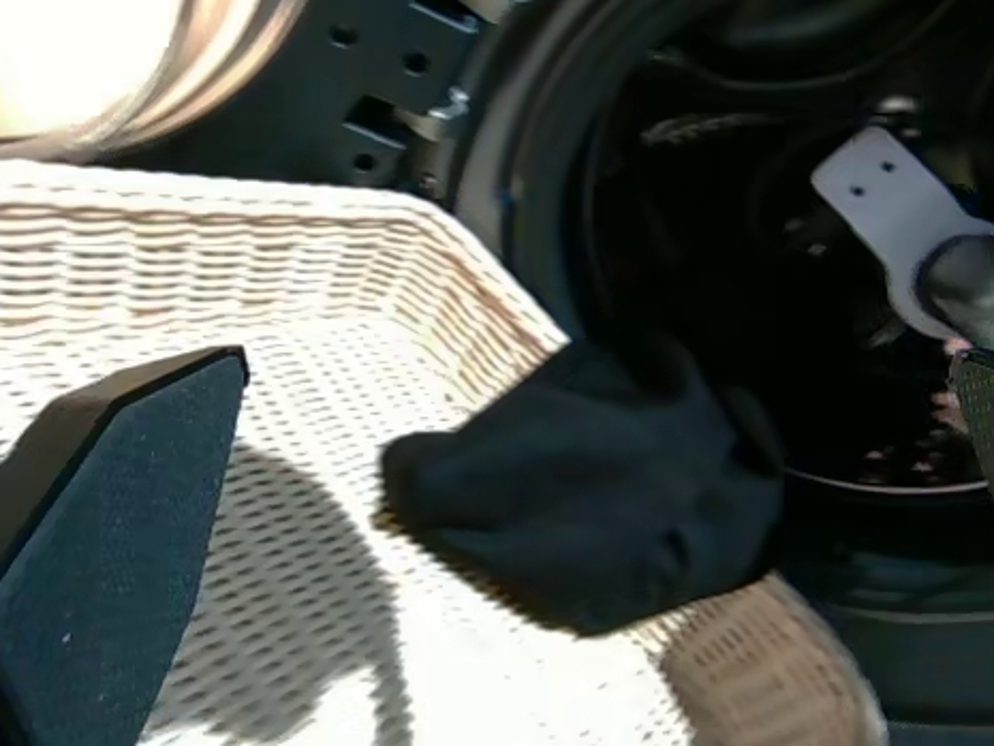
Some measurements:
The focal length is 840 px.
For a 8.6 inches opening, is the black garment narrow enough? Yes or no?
Yes

